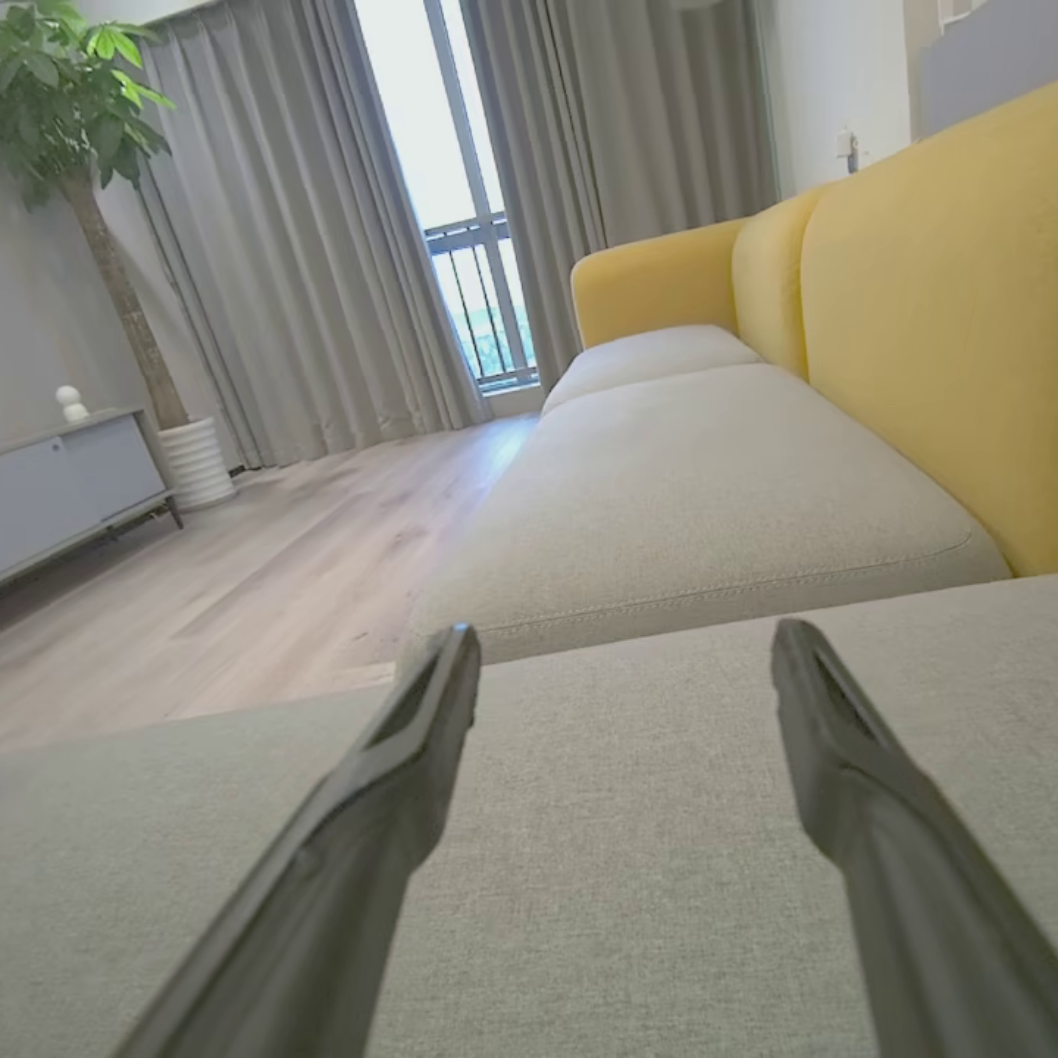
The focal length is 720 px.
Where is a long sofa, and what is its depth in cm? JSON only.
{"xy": [703, 485], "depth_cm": 76.5}
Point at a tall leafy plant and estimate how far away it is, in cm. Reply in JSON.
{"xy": [49, 103], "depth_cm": 257.2}
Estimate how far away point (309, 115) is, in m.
3.270
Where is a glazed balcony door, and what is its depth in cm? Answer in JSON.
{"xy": [468, 279], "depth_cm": 366.3}
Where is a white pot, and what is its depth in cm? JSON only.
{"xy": [199, 459], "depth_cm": 309.5}
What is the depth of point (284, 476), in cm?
349.2
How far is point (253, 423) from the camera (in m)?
3.824
